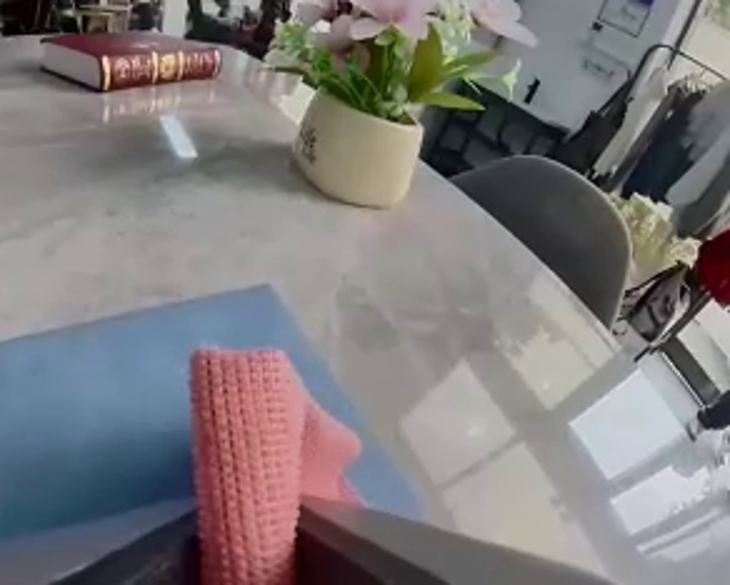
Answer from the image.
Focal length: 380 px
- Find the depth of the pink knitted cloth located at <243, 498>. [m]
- Depth: 0.067 m.
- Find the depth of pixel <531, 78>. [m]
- Depth: 2.563 m.
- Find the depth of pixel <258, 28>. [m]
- Depth: 4.378 m.
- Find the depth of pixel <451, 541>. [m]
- Depth: 0.076 m.
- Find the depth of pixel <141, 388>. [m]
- Depth: 0.130 m.
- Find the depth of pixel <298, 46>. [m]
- Depth: 0.259 m.
